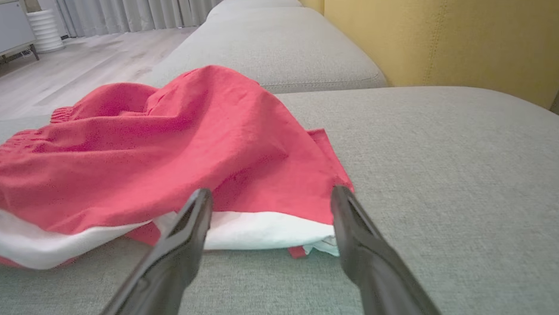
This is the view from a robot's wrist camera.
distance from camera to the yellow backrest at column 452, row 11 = 517 mm
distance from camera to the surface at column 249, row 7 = 1624 mm
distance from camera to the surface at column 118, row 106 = 274 mm
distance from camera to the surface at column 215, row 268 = 182 mm
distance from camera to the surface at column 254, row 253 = 190 mm
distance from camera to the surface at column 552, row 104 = 612 mm
